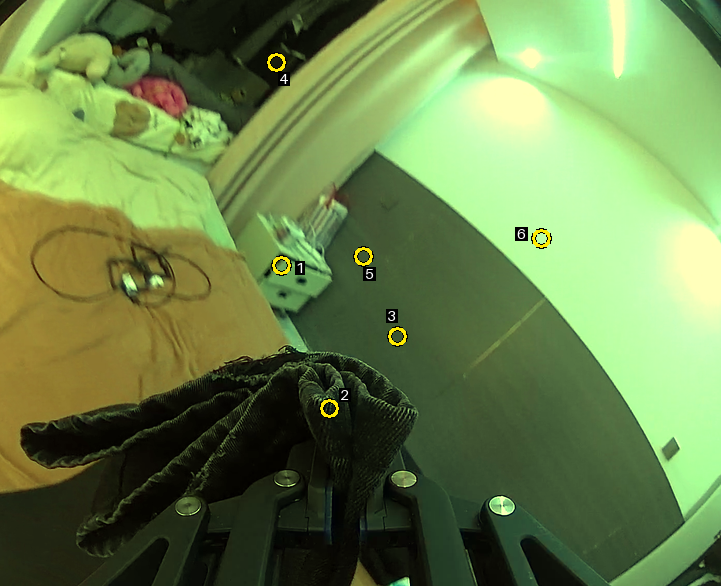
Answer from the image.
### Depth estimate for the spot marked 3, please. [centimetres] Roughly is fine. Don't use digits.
One hundred sixty-three centimetres

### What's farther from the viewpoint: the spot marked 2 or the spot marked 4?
The spot marked 4

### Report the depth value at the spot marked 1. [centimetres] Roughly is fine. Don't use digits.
One hundred fifty-seven centimetres

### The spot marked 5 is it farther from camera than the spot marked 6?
Yes

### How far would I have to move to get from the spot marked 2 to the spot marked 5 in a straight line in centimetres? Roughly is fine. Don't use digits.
One hundred seventy-six centimetres

